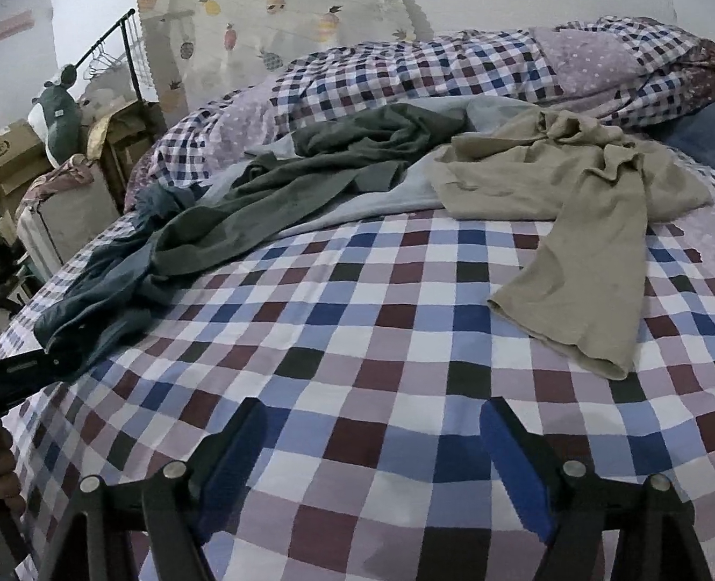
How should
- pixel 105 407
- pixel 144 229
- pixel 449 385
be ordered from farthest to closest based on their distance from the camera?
pixel 144 229, pixel 105 407, pixel 449 385

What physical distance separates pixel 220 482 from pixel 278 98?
79.2cm

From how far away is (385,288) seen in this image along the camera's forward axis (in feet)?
0.776

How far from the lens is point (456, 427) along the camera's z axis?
0.448 feet

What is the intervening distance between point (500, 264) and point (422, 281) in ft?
0.205

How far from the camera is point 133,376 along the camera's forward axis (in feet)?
0.695

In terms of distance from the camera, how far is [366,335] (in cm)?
20.3

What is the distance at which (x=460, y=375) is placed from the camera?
0.543 feet

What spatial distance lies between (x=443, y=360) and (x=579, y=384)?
0.263 ft

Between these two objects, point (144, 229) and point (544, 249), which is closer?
point (544, 249)

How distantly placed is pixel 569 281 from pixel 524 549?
184 millimetres

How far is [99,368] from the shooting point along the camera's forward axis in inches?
8.97

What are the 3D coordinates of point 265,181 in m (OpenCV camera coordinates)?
(-0.122, -0.144, 0.411)

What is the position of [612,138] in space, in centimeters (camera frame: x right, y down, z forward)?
(34.5, -22.0, 32.0)

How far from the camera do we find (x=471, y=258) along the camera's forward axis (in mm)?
243

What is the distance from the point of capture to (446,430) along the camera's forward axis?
136 mm

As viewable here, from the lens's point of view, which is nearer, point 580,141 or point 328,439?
point 328,439

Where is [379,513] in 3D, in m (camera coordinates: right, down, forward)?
(0.007, 0.083, 0.104)

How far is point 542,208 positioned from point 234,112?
29.84 inches

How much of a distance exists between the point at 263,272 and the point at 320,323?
0.364 ft

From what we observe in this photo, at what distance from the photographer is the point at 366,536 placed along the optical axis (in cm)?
9.6

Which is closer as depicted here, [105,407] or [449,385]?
[449,385]

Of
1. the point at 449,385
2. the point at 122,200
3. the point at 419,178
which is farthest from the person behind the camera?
the point at 122,200
